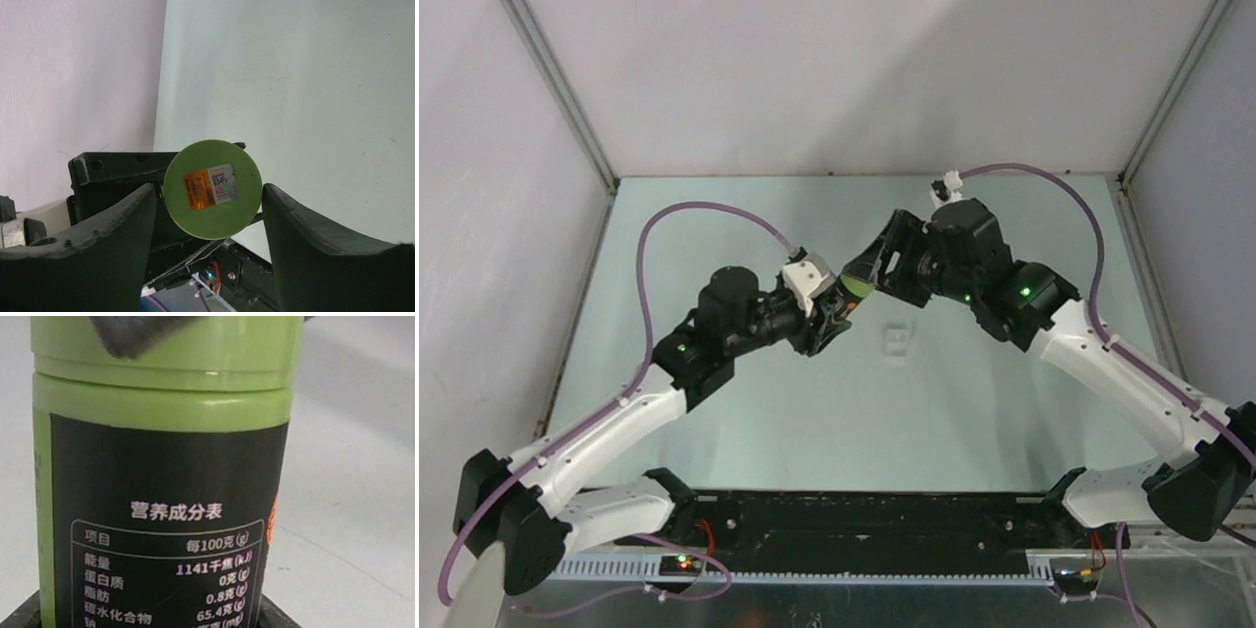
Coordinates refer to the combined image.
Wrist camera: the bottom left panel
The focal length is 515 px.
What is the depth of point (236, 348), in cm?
7.9
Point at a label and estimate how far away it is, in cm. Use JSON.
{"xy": [161, 596], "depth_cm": 9.2}
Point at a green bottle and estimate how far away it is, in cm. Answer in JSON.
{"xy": [161, 464], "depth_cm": 8.3}
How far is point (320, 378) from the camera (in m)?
0.450
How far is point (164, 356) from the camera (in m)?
0.077
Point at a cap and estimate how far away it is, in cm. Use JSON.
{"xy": [186, 358], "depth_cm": 7.8}
